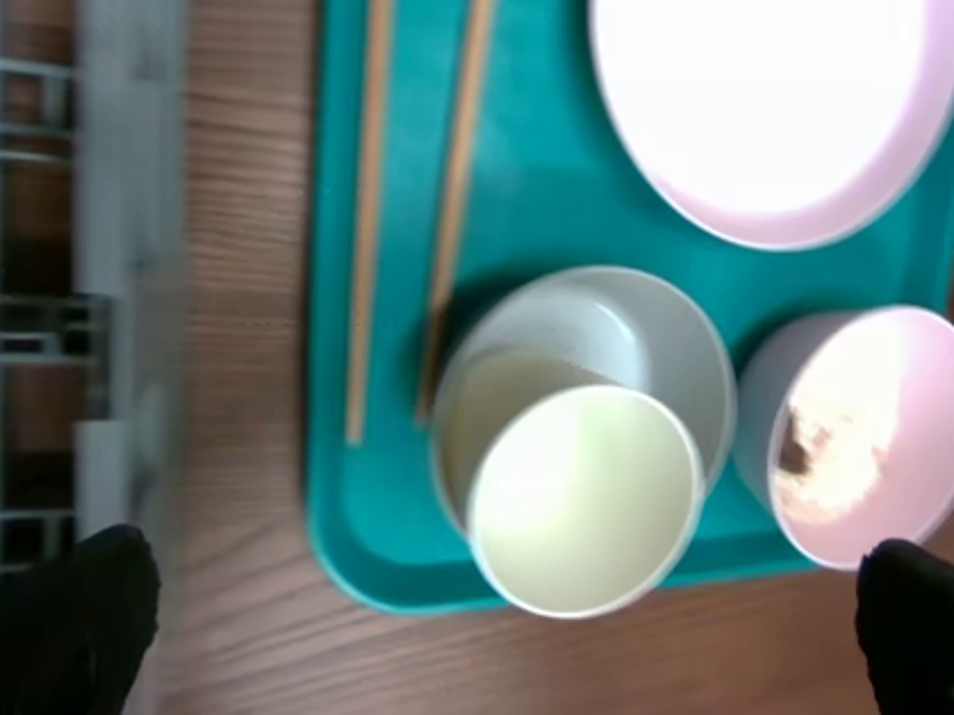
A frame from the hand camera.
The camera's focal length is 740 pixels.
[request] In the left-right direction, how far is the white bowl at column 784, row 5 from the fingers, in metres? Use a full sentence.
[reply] Centering the tool tip on the white bowl at column 784, row 5 calls for a sideways translation of 0.117 metres right.
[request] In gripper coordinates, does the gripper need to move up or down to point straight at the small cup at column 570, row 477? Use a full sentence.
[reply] To aim directly at the small cup at column 570, row 477, the end effector must shift, in its own frame, down.
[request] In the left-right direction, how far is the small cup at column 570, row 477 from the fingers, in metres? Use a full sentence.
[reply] Centering the tool tip on the small cup at column 570, row 477 calls for a sideways translation of 0.019 metres right.
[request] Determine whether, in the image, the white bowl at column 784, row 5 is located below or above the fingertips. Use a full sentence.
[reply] The white bowl at column 784, row 5 appears above the fingertips in the image.
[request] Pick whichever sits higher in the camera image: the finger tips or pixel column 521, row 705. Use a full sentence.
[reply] The finger tips are higher in the camera image.
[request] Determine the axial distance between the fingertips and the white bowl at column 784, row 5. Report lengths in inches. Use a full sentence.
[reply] To be level with the white bowl at column 784, row 5, the gripper must still advance 10.5 inches.
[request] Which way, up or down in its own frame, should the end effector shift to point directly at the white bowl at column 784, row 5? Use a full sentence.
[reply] For pointing at the white bowl at column 784, row 5, the required vertical shift in the tool frame is up.
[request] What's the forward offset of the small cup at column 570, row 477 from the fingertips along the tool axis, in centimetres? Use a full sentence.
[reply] Projected onto the approach axis, the distance from the fingertips to the small cup at column 570, row 477 comes to 11.3 centimetres.
